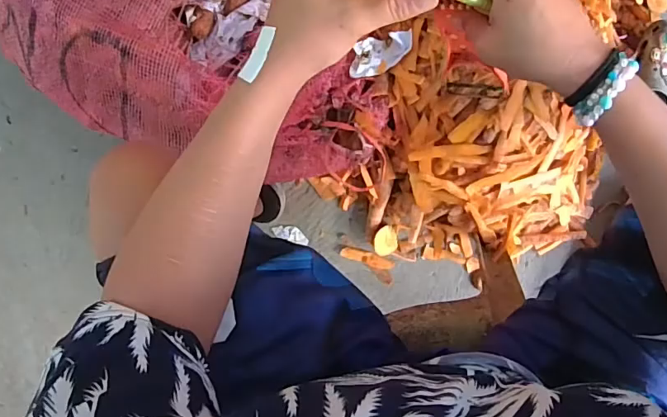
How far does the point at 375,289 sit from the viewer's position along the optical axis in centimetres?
83.4

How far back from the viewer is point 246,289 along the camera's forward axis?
0.388 m

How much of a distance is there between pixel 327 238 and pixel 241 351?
464 millimetres

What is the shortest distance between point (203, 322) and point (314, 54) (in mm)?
190

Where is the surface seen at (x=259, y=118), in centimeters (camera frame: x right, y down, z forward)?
(-4.5, -5.3, 30.0)

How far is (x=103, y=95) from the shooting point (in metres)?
0.630

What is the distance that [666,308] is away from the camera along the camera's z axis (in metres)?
0.317

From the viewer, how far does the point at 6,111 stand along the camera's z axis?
881 millimetres

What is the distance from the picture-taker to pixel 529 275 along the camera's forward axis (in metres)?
0.789

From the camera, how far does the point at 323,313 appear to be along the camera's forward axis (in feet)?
1.416

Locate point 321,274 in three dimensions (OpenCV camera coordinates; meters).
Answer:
(-0.011, 0.062, 0.472)

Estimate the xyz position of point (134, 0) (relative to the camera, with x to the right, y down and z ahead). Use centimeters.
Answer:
(-25.4, -25.1, 56.4)

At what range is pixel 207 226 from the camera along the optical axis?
12.24 inches

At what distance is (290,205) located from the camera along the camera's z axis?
0.824 metres
